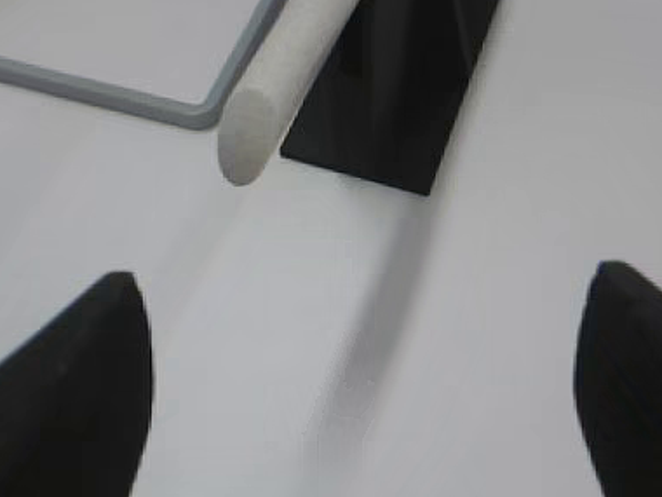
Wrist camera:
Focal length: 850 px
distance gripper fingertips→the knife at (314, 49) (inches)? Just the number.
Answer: 6.6
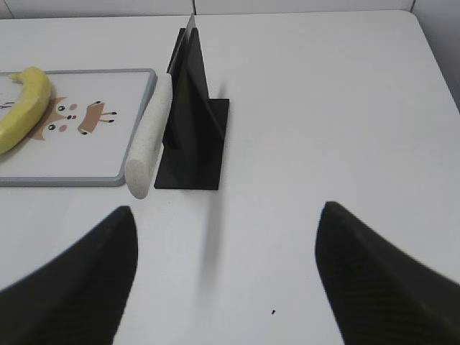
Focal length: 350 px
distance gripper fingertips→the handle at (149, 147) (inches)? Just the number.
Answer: 6.6
